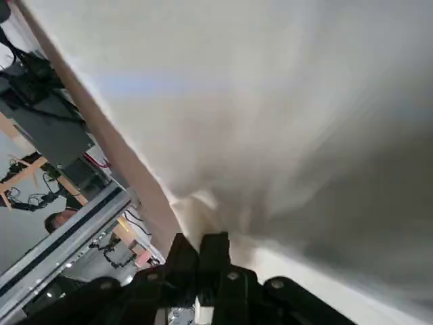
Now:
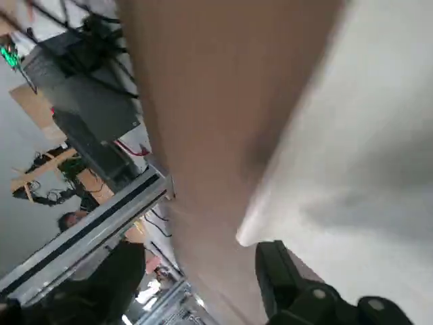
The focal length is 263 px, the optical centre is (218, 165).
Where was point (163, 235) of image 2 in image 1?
[144, 233]
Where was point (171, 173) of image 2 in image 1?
[131, 186]
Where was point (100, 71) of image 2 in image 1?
[47, 100]
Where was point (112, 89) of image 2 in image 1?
[60, 118]
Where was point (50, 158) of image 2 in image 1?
[26, 166]
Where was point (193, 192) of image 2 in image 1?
[152, 203]
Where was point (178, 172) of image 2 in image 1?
[136, 186]
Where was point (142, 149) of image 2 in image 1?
[106, 162]
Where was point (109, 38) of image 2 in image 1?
[47, 75]
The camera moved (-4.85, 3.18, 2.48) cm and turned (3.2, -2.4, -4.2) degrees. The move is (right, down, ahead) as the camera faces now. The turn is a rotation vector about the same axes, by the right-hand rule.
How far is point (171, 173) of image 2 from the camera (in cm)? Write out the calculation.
Match in image 1: (131, 186)
Lens distortion: small
Without the rotation = (131, 186) rotated by (-3.2, 2.4, 4.2) degrees = (141, 194)
Disparity in x = 141 - 171 = -30 px
Pixels from centre = 141 - 218 = -77 px
Depth = (focal length · move right - pixels from centre · move ahead) / disparity = (263 · (-4.85) - (-77) · 2.48) / (-30) = (-1275.55 - (-190.96)) / (-30) = -1084.59 / (-30) = 36.2 cm
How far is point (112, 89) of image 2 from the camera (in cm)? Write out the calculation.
Match in image 1: (60, 118)
Lens distortion: small
Without the rotation = (60, 118) rotated by (-3.2, 2.4, 4.2) degrees = (79, 123)
Disparity in y = 123 - 89 = 34 px
Pixels from centre = 123 - 165 = -42 px
Depth = (focal length · move down - pixels from centre · move ahead) / disparity = (263 · 3.18 - (-42) · 2.48) / 34 = (836.34 - (-104.16)) / 34 = 940.5 / 34 = 27.7 cm
